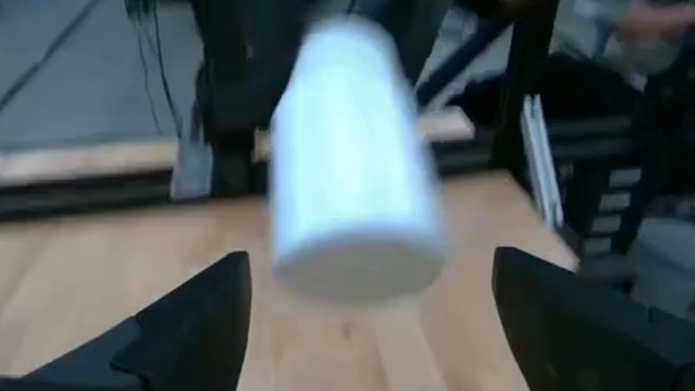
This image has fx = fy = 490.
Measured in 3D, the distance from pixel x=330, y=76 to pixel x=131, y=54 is 143.2 inches.
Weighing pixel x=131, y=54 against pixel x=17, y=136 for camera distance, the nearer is pixel x=17, y=136.
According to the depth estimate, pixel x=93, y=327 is 18.4 inches from the camera.
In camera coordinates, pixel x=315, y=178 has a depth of 4.3 inches.
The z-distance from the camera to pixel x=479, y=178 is 26.3 inches.
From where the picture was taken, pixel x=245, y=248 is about 22.0 inches away.
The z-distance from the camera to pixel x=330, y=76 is 5.0 inches.
